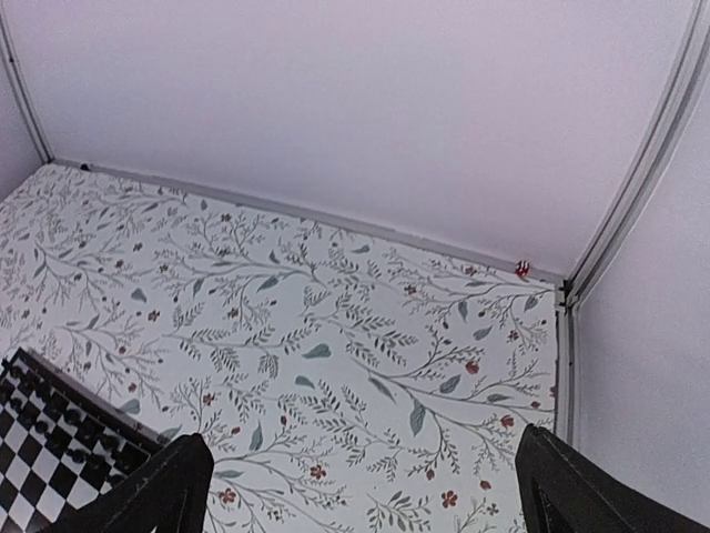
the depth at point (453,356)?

16.0 inches

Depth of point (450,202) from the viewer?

19.8 inches

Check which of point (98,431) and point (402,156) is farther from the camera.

point (402,156)

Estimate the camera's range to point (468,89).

15.1 inches

